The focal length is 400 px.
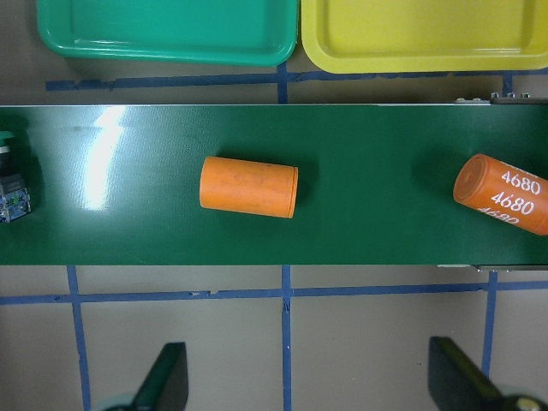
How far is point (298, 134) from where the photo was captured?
14.10 inches

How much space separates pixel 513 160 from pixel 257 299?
298 millimetres

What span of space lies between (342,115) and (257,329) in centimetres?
26.6

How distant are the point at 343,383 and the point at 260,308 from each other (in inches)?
5.47

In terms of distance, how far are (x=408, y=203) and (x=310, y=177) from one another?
93 millimetres

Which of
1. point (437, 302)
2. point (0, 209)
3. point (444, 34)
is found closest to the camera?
point (0, 209)

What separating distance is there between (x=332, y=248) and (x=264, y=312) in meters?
0.140

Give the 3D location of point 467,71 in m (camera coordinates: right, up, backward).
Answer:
(0.200, 0.139, -0.413)

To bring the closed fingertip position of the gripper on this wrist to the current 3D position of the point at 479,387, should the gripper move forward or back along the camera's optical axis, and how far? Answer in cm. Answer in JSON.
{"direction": "back", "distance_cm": 5.0}

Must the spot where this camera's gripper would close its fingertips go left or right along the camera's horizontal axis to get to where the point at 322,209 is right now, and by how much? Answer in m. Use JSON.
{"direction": "right", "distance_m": 0.031}

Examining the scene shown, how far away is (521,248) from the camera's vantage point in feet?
1.230

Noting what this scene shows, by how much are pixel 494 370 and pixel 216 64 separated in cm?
47.8

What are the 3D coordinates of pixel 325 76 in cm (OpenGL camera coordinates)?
(5.2, 13.4, -41.4)

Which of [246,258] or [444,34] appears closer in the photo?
[246,258]

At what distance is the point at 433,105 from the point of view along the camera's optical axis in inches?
13.86

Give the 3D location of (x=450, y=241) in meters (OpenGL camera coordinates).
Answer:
(0.164, -0.034, -0.374)

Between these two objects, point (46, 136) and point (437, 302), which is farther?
point (437, 302)

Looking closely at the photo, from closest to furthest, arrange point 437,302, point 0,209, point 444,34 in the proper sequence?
point 0,209
point 444,34
point 437,302

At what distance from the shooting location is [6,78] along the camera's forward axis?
1.370 ft

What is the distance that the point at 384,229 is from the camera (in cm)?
37.1

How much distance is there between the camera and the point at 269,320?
46.6 centimetres

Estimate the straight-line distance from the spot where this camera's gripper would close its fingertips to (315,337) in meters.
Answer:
0.327

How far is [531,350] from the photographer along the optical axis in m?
0.473

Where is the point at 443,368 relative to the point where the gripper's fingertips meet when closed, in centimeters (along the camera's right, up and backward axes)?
(4.4, 0.3, 2.8)

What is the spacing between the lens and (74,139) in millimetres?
360

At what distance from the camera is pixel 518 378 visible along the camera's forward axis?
48.0 cm
